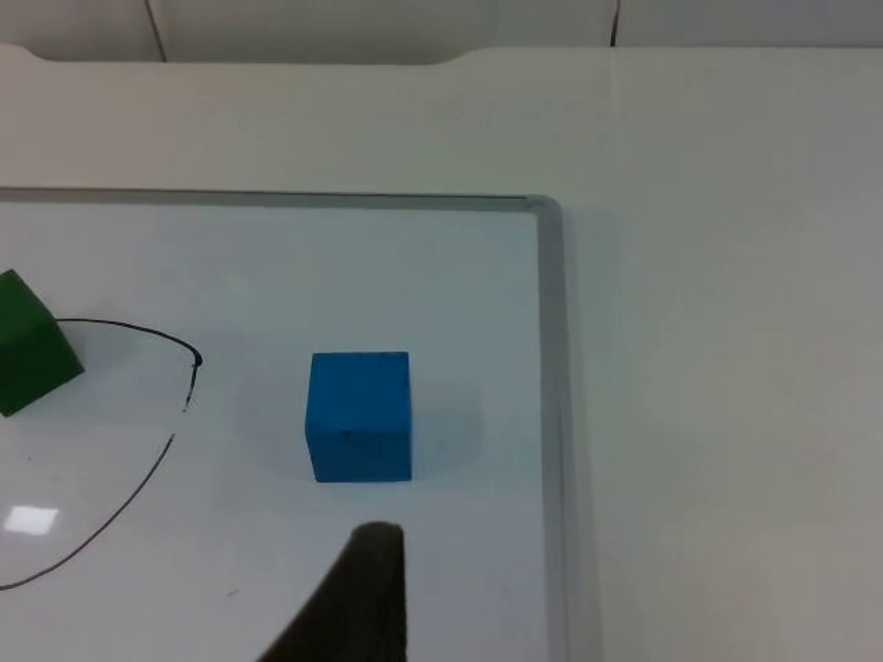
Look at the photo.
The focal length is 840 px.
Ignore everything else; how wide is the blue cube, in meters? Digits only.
0.049

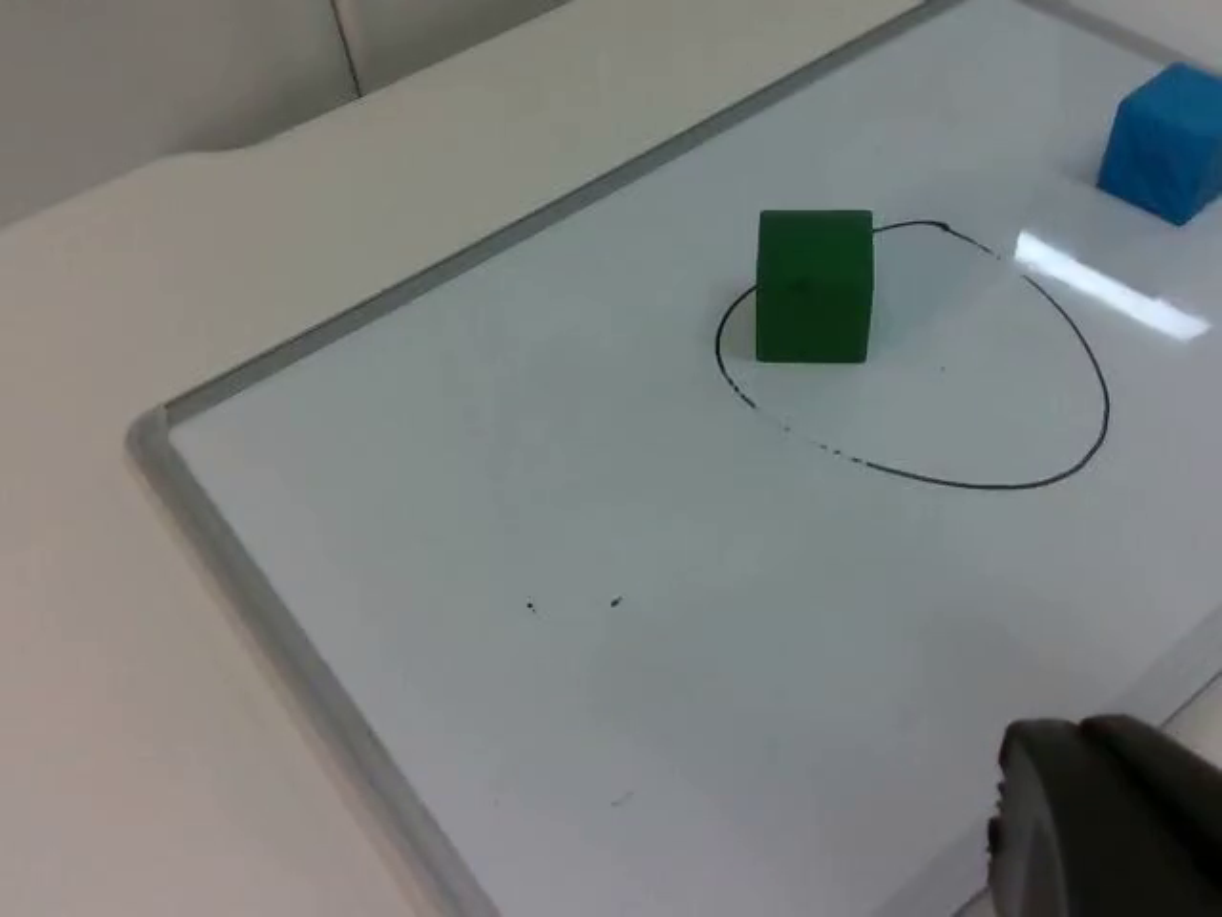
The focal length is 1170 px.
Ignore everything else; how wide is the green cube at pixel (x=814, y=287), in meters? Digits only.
0.049

